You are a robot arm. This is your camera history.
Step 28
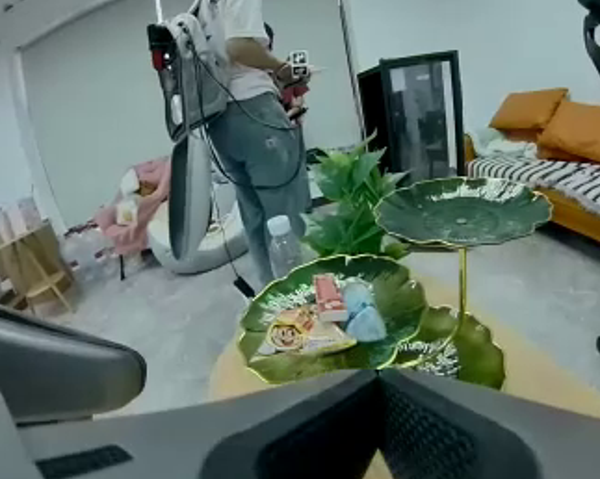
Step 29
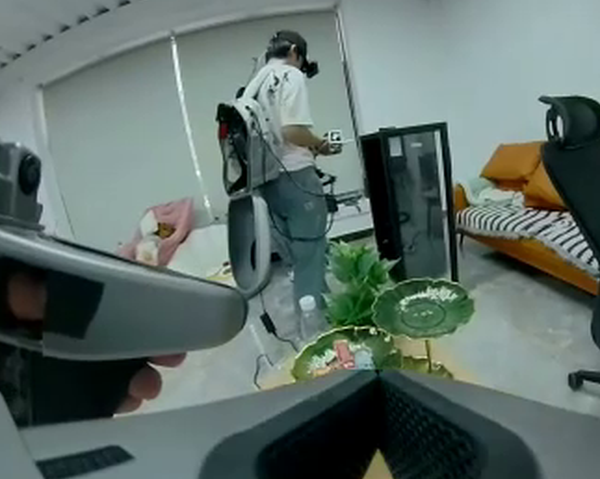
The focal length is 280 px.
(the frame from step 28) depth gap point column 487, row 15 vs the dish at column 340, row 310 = 133 cm
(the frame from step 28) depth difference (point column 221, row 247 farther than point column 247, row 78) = 117 cm
